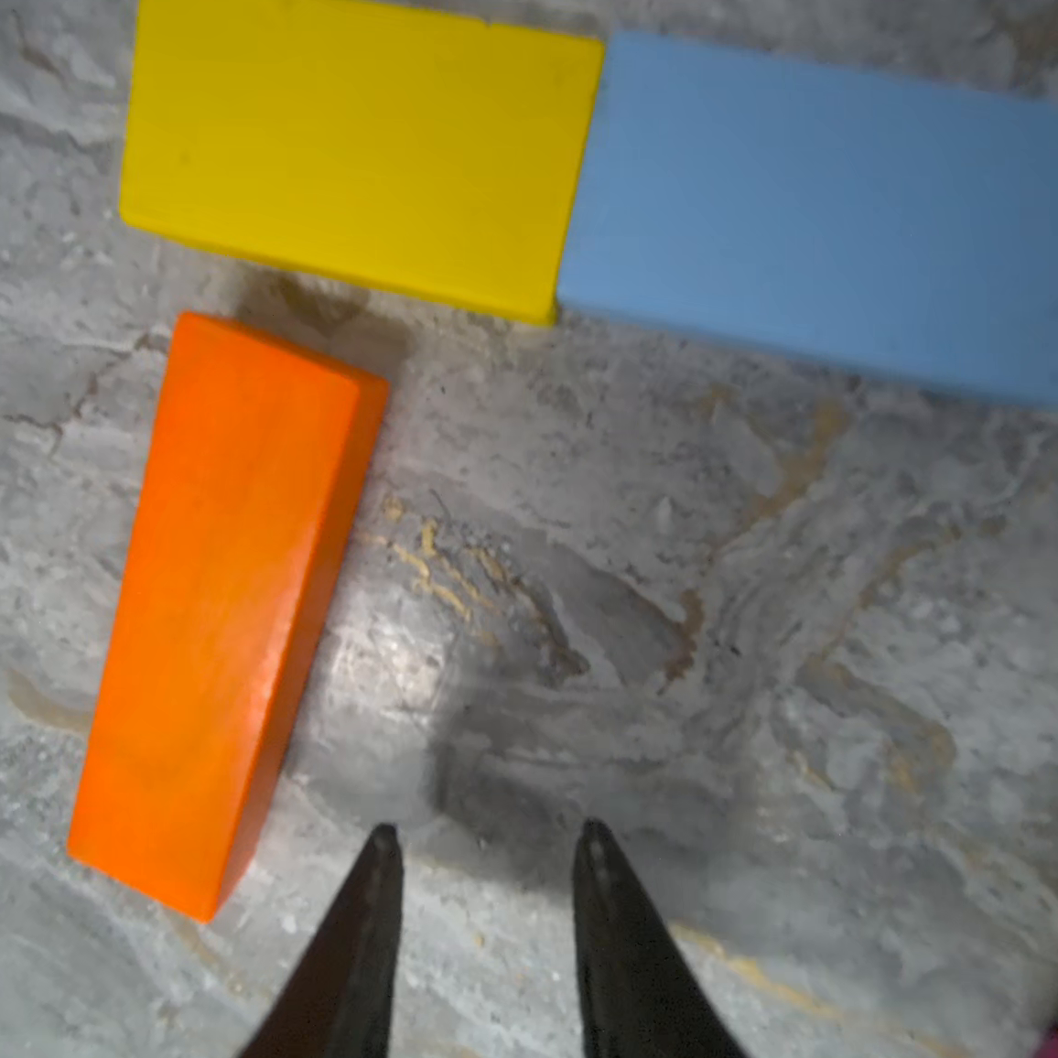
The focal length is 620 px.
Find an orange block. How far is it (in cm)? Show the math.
Position in the image: (232, 619)
Opposite edges: (134, 888), (287, 342)
Apparent span = √((287 - 134)² + (888 - 342)²) = 567 px
True span ≈ 8.7 cm
Distance from the camera = focal length × true span / apparent span = 620 × 8.7 / 567 = 9.5 cm
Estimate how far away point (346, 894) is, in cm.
7.8
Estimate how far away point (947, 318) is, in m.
0.070
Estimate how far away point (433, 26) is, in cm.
7.3
